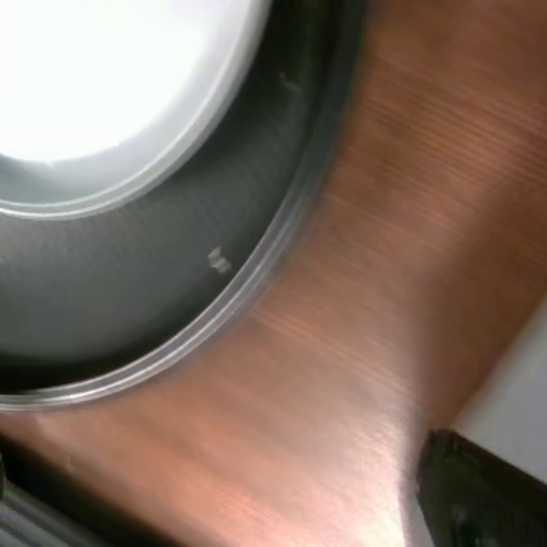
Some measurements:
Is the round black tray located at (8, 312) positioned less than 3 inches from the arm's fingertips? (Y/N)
N
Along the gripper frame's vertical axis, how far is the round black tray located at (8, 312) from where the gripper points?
1.8 inches down
